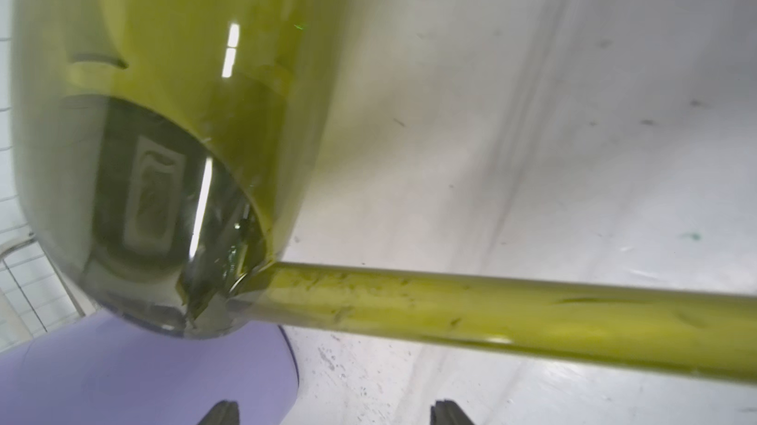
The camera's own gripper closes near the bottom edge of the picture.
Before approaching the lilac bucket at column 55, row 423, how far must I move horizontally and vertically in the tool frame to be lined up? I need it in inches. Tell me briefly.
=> The gripper should go 5.7 inches left and 2.5 inches down.
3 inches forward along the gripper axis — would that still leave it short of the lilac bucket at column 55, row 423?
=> no
